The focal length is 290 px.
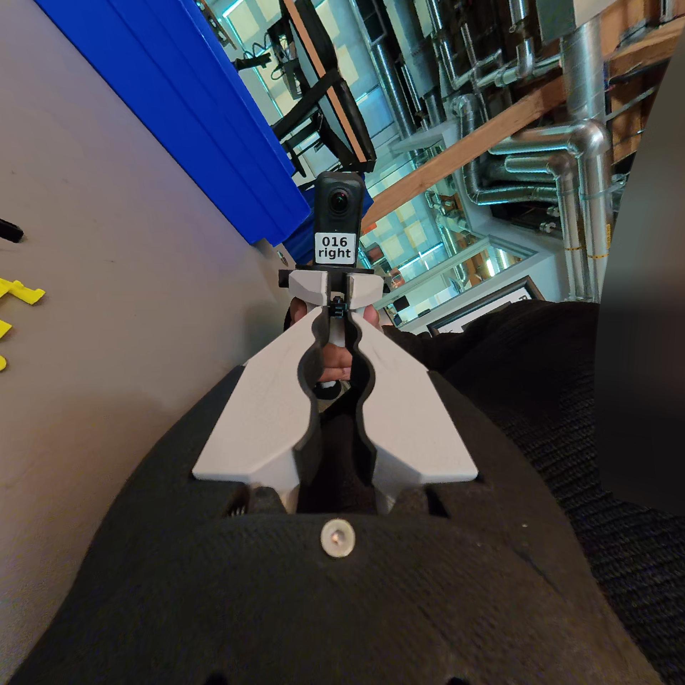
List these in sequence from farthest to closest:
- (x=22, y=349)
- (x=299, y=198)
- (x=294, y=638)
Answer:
(x=299, y=198), (x=22, y=349), (x=294, y=638)

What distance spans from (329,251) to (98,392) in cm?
21.5

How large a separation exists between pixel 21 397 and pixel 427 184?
9.844ft

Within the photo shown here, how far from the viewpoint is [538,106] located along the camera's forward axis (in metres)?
2.369

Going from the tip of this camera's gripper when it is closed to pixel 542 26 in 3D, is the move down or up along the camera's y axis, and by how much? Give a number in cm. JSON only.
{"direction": "up", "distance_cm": 209.9}

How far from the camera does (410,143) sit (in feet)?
14.932

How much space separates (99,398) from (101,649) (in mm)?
120

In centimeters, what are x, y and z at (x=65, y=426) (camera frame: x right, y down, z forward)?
(-10.9, 3.3, 11.3)

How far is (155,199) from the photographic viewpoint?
252mm

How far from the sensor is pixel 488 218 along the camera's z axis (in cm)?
417.9

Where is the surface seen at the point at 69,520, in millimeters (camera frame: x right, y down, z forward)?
(-95, 62, 100)

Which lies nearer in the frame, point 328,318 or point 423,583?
point 423,583

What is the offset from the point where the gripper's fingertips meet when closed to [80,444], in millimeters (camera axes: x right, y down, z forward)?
(-104, 55, -38)

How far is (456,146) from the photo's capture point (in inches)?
96.97

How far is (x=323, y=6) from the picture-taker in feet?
16.339

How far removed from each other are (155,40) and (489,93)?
14.215 ft

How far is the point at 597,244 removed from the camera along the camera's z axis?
2.294 meters

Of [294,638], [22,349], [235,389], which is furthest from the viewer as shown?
[22,349]

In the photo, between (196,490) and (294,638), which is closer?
(294,638)

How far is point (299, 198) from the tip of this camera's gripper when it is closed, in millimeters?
288

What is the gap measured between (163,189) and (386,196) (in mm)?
2678

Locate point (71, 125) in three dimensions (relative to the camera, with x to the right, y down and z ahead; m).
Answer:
(-0.192, -0.154, 0.204)

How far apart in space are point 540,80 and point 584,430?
3916mm

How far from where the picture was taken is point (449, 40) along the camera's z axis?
341.6 cm

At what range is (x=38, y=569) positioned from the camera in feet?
0.291

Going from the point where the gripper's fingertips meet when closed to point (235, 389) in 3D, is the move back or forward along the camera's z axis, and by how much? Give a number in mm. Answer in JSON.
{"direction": "back", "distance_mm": 66}

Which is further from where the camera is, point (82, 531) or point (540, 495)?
point (82, 531)
